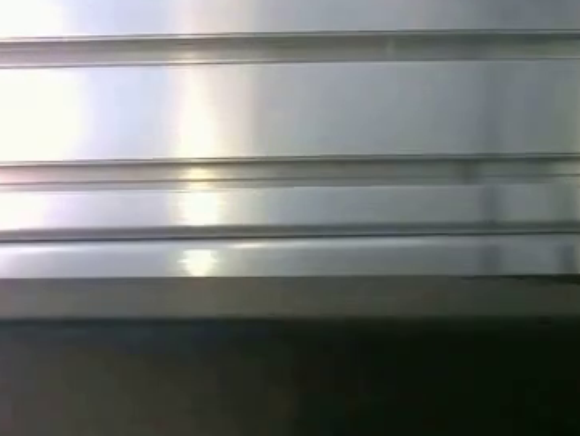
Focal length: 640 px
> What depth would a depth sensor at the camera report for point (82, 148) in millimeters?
228
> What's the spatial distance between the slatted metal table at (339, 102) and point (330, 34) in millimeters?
22
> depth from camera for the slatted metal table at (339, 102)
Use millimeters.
221
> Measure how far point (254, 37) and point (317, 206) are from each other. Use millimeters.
60
